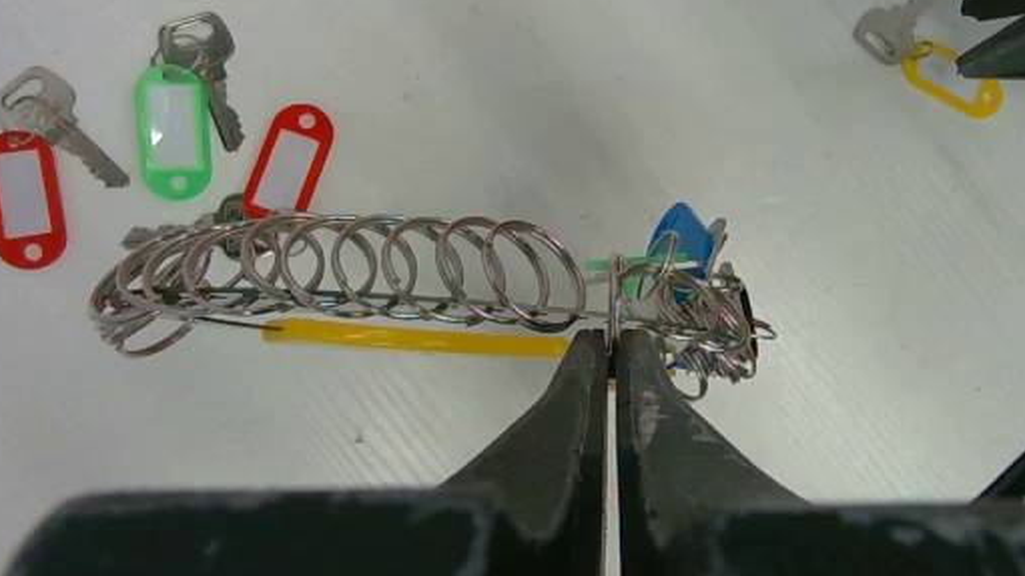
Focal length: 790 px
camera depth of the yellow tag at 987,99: 13 inches
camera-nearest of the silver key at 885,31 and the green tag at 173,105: The green tag
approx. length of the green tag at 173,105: 2 inches
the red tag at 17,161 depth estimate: 11 inches
